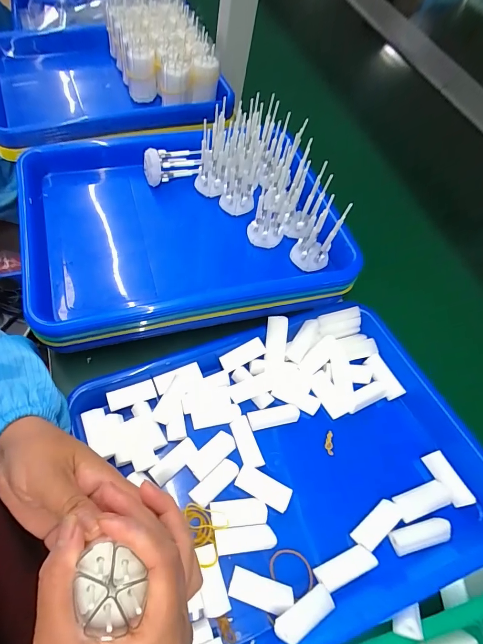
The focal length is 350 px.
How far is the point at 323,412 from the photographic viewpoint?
0.35 m

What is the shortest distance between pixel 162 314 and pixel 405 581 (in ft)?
0.94

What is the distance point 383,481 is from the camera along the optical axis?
0.33 m

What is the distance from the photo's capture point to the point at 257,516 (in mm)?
282

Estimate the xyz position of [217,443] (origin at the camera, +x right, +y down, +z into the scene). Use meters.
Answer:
(-0.025, 0.114, 0.310)

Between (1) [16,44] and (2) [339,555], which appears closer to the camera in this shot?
(2) [339,555]

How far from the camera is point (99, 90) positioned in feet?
1.80

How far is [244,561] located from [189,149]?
436mm

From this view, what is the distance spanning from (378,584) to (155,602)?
19.9 centimetres

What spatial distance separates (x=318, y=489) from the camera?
0.31 m

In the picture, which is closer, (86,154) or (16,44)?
(86,154)

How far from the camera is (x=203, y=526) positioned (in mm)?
269

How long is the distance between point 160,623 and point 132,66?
0.60 meters

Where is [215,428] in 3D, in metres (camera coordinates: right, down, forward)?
(-0.027, 0.105, 0.325)

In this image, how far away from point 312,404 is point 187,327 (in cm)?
14.2

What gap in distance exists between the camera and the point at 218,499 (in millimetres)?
286

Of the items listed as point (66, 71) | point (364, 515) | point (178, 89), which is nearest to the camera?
point (364, 515)

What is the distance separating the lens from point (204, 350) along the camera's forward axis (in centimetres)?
34.4

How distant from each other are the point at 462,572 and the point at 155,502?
23.9 cm

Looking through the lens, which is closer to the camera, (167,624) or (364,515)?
(167,624)

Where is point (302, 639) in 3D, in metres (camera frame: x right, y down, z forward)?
(0.040, 0.222, 0.232)

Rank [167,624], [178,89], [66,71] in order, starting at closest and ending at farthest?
[167,624] → [178,89] → [66,71]

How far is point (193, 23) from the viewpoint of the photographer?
0.54 m
